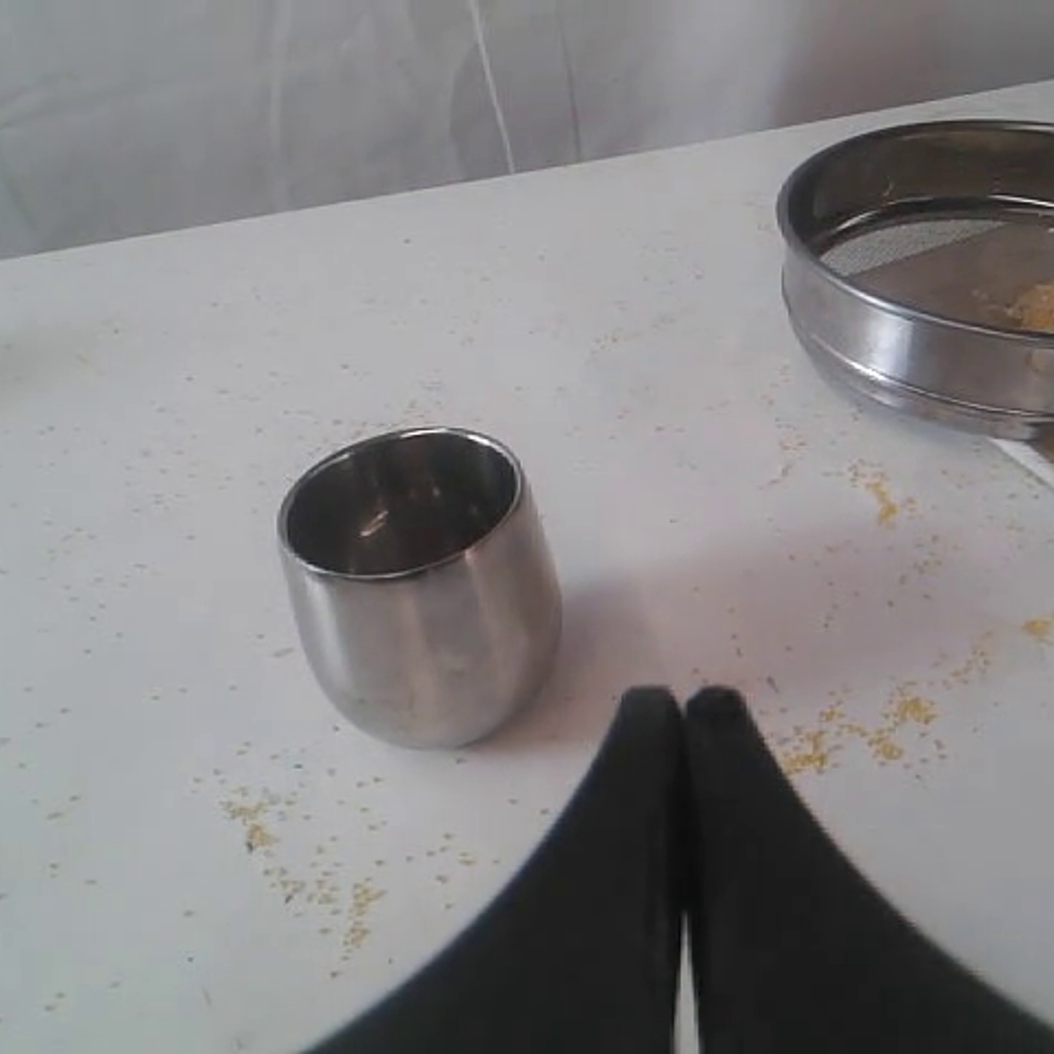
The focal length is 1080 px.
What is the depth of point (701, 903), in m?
0.09
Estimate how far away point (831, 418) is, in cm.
43.9
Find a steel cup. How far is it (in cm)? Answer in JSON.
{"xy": [418, 582], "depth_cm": 26.3}
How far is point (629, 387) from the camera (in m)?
0.47
